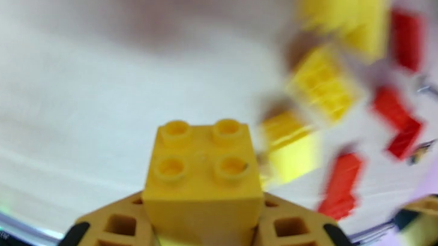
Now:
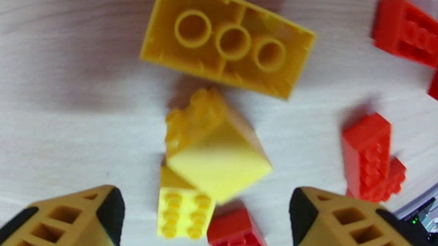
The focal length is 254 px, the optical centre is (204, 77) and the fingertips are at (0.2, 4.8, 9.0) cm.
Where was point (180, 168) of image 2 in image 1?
[283, 154]
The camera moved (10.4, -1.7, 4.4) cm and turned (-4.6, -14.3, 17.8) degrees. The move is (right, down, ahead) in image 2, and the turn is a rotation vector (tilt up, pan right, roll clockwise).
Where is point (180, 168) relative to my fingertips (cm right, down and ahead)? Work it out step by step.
Same point in image 1: (283, 154)
Lens distortion: small
With the camera's turn undone = (283, 154) rotated by (4.6, 14.3, -17.8) degrees = (377, 100)
Parallax in x = 377 - 180 = 197 px
Pixels from centre = 377 - 204 = 173 px
Depth = (focal length * move right - pixels from centre * move ahead) / parallax = (254 * 10.4 - 173 * 4.4) / 197 = (2641.6 - 761.2) / 197 = 1880.4 / 197 = 9.5 cm
Right of the camera: about -0.9 cm
Down from the camera: about 3.6 cm
Offset = (right, down, depth) - fingertips = (-0.9, 3.6, 9.5) - (0.2, 4.8, 9.0) = (-1.1, -1.2, 0.5) cm
Is that point where the fingertips would close? maybe
